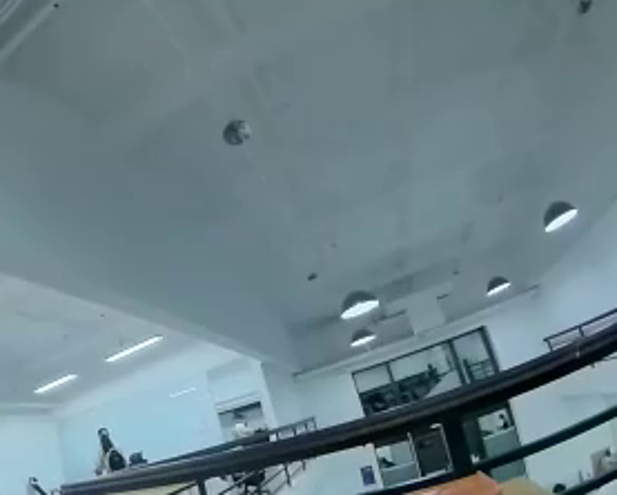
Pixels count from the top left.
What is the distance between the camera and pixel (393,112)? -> 12.4 feet
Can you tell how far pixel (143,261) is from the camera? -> 8.2 feet
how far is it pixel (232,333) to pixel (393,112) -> 9.7 feet
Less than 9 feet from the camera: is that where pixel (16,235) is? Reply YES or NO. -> YES
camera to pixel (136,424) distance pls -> 15.5 feet
